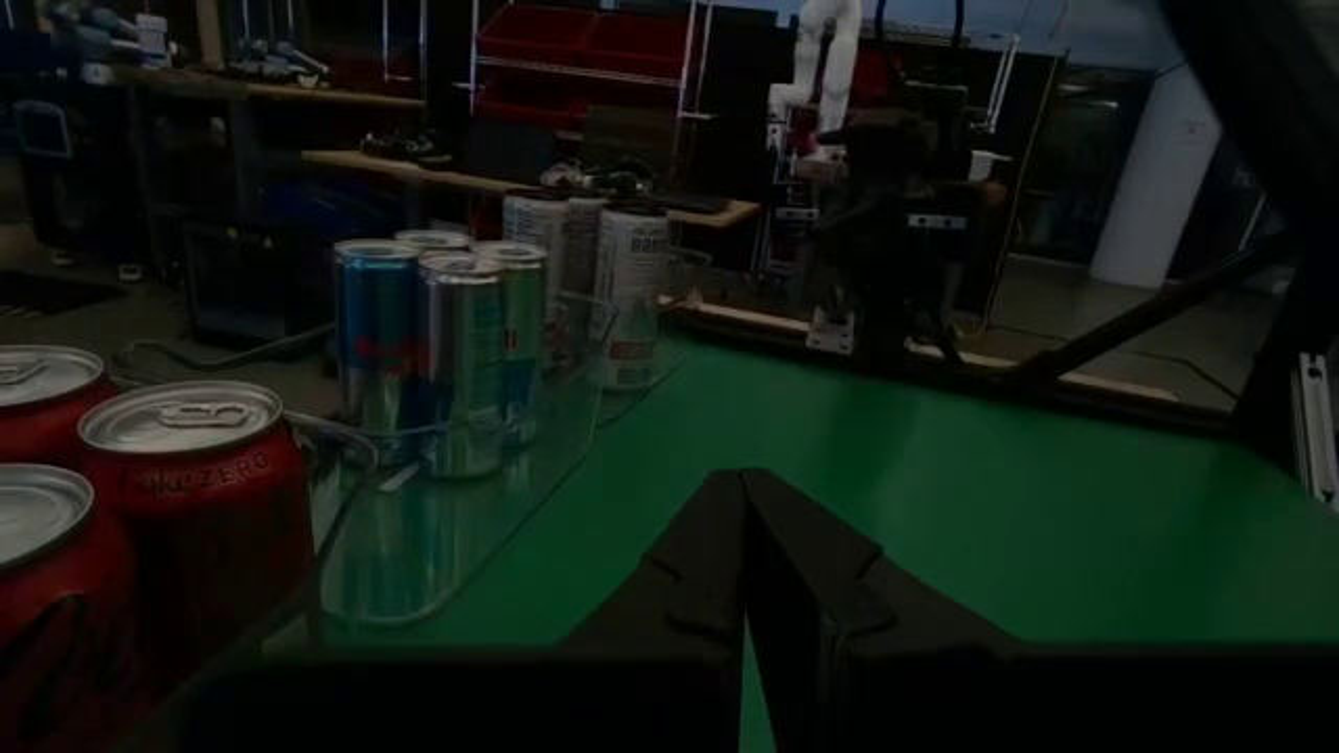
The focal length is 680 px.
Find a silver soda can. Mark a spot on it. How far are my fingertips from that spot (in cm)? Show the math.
Where the fingertips would meet: at (736, 501), depth ≈ 11.0 cm
Silver soda can: at (634, 222), depth ≈ 54.4 cm
Forward = object depth − fingertip depth = 54.4 − 11.0 = 43.4 cm
Right of the fingertips ≈ -4.1 cm
Down from the fingertips ≈ -14.8 cm
Straight-line distance = √(forward² + right² + down²) = √(43.4² + (-4.1)² + (-14.8)²) = 46.0 cm
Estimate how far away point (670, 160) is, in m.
3.04
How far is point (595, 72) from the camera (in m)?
3.40
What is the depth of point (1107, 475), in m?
0.57
